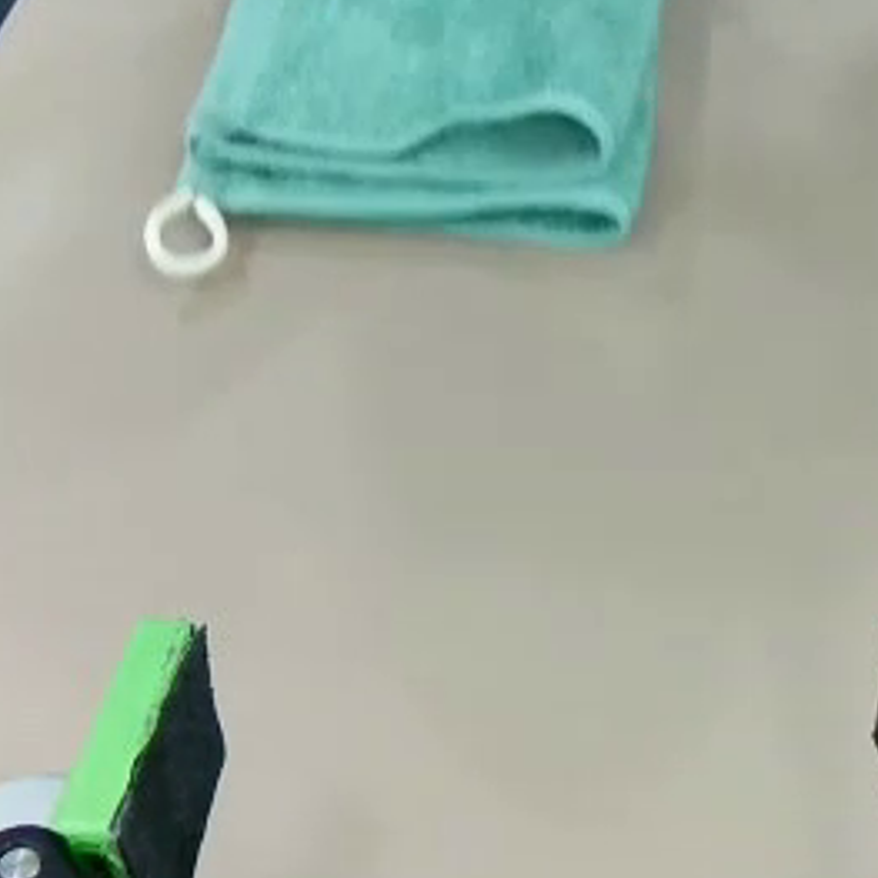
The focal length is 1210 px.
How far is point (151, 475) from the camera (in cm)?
36.0
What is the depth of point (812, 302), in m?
0.41
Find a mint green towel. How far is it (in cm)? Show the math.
Location: (428, 71)
Opposite edges: (227, 25), (655, 67)
Size in the image = sqrt((655 - 227)**2 + (67 - 25)**2) = 430 px
Real size ~ 16.0 cm
Depth = focal length * real size / size in the image = 1210 * 16.0 / 430 = 45.0 cm
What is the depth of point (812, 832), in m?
0.31
